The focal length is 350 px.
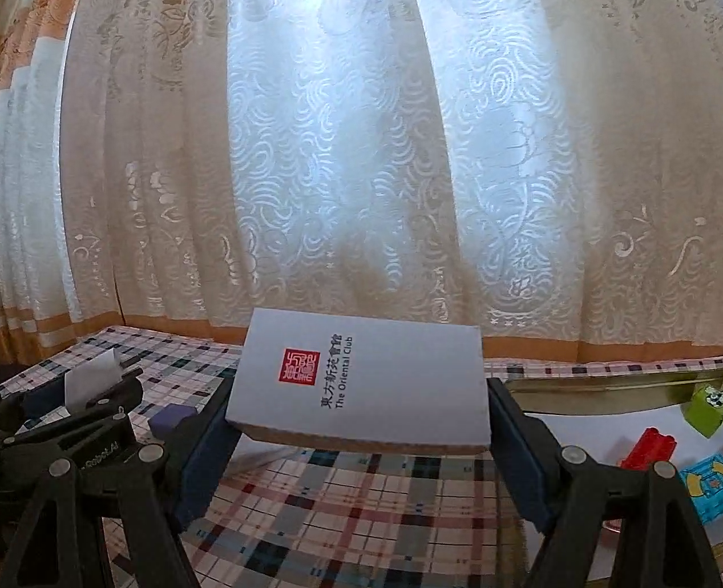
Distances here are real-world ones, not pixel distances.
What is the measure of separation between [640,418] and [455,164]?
0.330m

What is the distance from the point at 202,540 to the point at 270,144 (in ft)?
1.342

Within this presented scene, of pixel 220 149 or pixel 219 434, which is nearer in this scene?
pixel 219 434

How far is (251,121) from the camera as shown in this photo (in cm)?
37.5

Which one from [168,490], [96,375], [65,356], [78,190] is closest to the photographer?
[168,490]

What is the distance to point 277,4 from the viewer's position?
13.31 inches

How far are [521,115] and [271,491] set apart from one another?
0.415 meters

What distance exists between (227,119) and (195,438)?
41.5 centimetres

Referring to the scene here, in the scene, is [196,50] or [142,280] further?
[142,280]

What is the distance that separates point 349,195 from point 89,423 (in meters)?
0.365

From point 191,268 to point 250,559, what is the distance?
1.390 feet

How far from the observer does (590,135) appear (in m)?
0.305

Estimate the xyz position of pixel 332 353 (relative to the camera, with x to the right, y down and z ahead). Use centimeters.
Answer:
(-0.9, 1.8, 10.4)

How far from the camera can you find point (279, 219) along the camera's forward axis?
1.389ft

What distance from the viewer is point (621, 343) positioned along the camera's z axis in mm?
356

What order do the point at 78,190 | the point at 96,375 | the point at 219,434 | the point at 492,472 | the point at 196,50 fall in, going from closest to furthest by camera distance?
1. the point at 219,434
2. the point at 96,375
3. the point at 492,472
4. the point at 196,50
5. the point at 78,190

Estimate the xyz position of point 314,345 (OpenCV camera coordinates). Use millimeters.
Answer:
(-14, 16, 106)

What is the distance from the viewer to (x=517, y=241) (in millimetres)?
356

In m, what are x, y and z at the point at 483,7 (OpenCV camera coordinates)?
(0.136, -0.315, 0.273)

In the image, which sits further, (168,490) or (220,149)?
(220,149)

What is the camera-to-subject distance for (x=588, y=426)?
0.816ft

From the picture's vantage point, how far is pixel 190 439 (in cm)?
7.6

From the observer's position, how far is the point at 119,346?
472 millimetres
